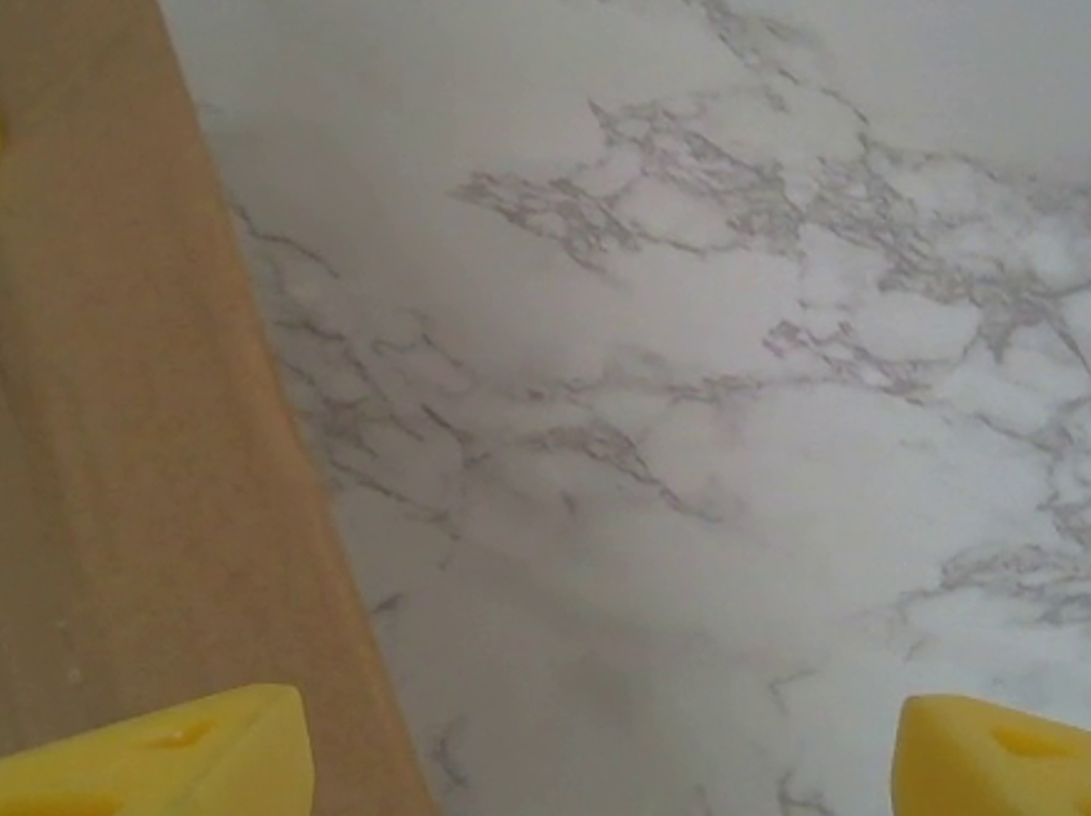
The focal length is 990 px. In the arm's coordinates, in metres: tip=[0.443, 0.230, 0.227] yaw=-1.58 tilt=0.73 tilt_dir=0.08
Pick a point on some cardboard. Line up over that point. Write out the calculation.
Cardboard: pixel (66, 532)
Where the gripper would land: (660, 684)
Error right in the image ≈ -0.103 m
Error up in the image ≈ 0.028 m
Image right, in the arm's axes = (cos(yaw), sin(yaw)) = (cos(-1.58), sin(-1.58)) = (-0.009, -1.000)
Image up, in the arm's axes = (-sin(yaw), cos(yaw)) = (1.000, -0.009)
Move = error right × image right + error up × image up = -0.103 × (-0.009, -1.000) + 0.028 × (1.000, -0.009) = (0.029, 0.103) m
Goal = tip + move = (0.443, 0.230) + (0.029, 0.103) = (0.472, 0.333) m
Length of the move = √(0.029² + 0.103²) = 0.107 m
Lined up before the move (within 0.02 m)? 0.107 ≥ 0.02, so no
